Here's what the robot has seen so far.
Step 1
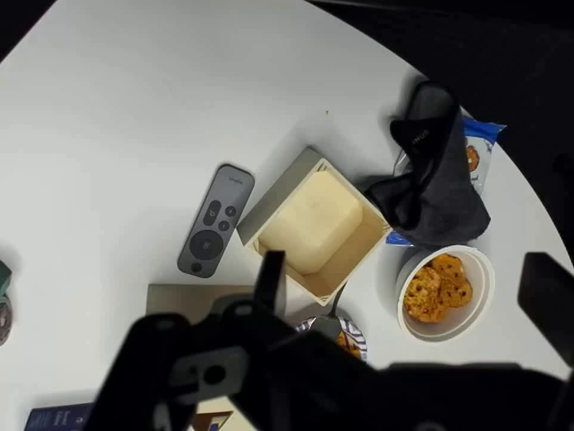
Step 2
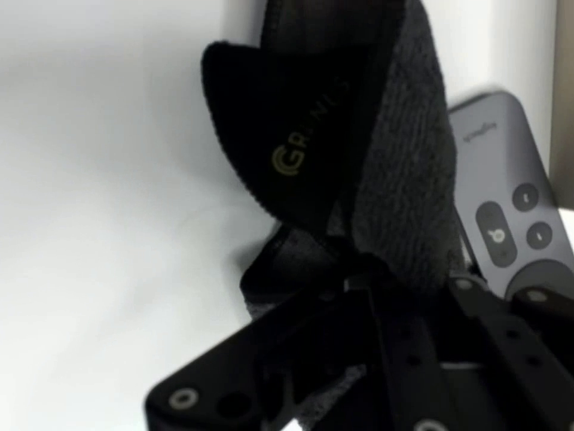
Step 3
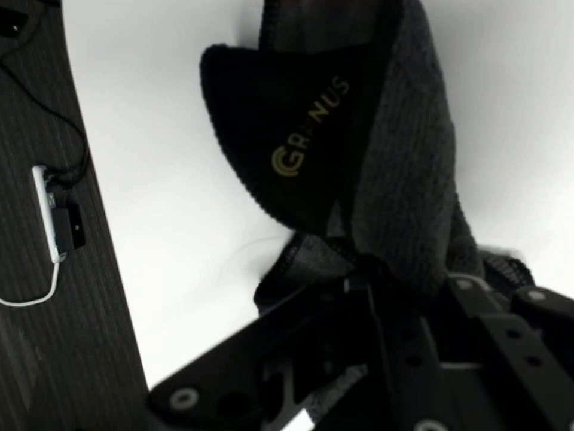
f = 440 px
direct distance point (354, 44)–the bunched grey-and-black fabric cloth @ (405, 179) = 5.4 cm.
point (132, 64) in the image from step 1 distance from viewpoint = 46.1 cm.
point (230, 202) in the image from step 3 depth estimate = 19.7 cm.
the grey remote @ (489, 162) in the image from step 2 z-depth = 19.5 cm.
